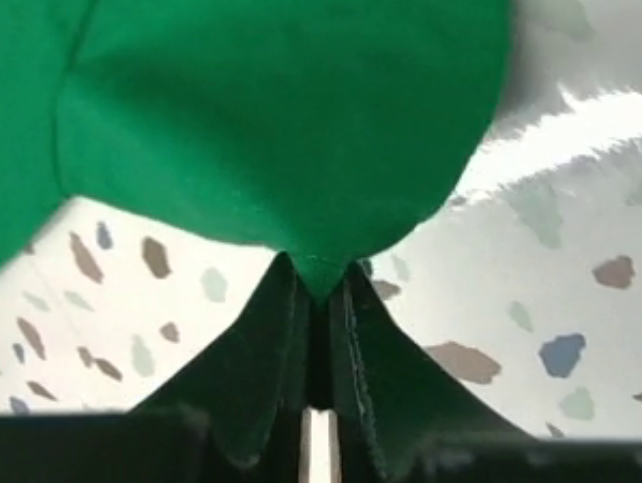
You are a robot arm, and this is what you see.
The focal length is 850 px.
(1) How much distance separates the camera from point (x=374, y=370) (inches)?
Solution: 3.6
(2) How distant is point (x=1, y=479) from point (x=417, y=408) (inches)?
Solution: 2.1
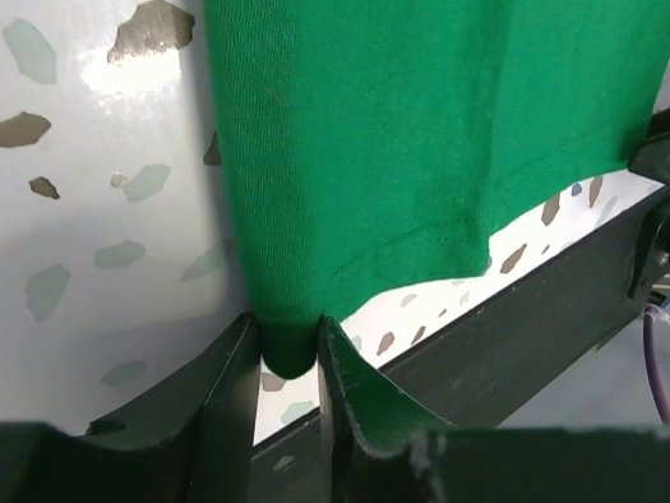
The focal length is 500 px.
(3) How much distance separates the camera from point (x=498, y=188) (inches)?
Solution: 7.6
(4) How distant is point (x=135, y=414) from point (x=476, y=36) (inches)?
Solution: 5.4
